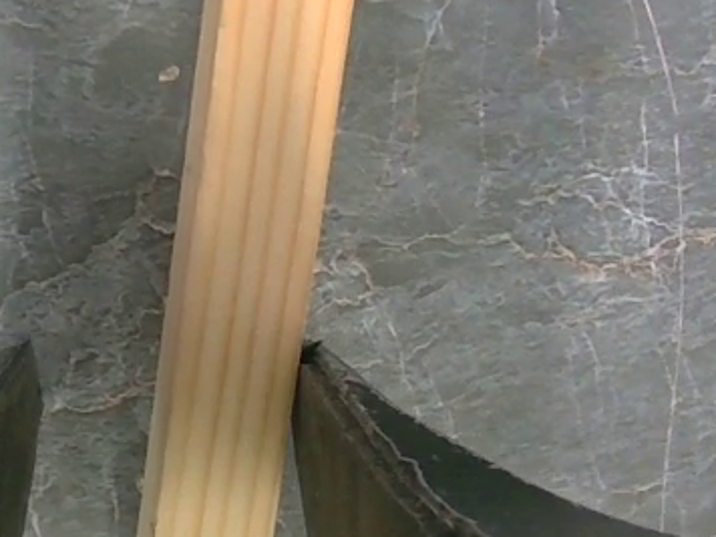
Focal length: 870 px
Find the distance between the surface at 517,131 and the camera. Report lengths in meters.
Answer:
Around 0.168 m
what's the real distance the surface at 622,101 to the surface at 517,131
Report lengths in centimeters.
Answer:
Around 2.1 cm
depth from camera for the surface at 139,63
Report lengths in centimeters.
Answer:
Around 14.3 cm
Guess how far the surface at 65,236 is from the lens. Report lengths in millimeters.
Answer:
Around 144 mm
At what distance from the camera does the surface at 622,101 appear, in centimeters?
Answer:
Around 17.4 cm
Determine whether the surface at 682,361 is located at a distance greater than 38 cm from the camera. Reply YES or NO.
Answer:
NO
